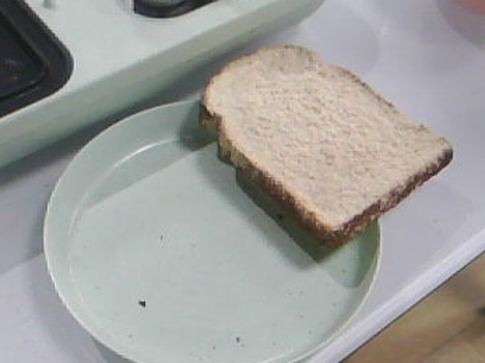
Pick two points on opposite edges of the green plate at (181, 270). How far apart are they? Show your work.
Actual size: about 17.6 cm
Opposite edges: (67, 169), (326, 341)
Size in pixels = sqrt((326 - 67)^2 + (341 - 169)^2) = 311 px
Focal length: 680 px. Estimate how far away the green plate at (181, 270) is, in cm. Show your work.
Distance = focal length * actual size / size in pixels = 680 * 17.6 / 311 = 38.5 cm
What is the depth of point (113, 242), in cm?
38.9
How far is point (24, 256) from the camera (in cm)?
38.6
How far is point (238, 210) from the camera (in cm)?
41.1
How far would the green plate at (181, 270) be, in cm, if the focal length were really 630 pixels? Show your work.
Distance = focal length * actual size / size in pixels = 630 * 17.6 / 311 = 35.7 cm
